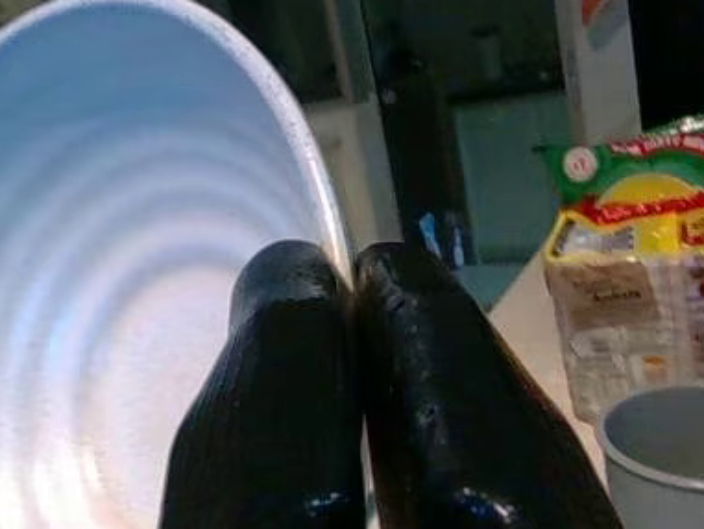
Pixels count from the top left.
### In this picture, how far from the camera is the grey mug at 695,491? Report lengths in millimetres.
Roughly 302 millimetres from the viewpoint.

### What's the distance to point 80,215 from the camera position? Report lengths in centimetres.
Maybe 17.4 centimetres.

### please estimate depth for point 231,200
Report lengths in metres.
0.150 metres, roughly.

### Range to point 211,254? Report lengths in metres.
It's 0.159 metres away.

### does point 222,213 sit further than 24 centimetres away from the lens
Nope.

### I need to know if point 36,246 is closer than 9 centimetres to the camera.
Nope.

